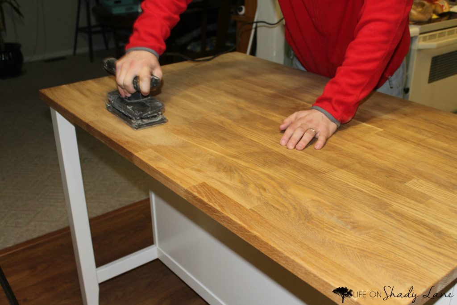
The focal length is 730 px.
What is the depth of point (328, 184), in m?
1.54
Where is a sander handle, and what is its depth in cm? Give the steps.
Pixel: (136, 79)
Endpoints: (103, 63), (158, 86)
Apparent span = sqrt((158 - 103)**2 + (86 - 63)**2) = 60 px
Actual span ~ 16.0 cm
Depth = focal length * actual span / apparent span = 730 * 16.0 / 60 = 194.7 cm
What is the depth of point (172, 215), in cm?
248.3
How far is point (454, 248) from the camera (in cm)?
136.9
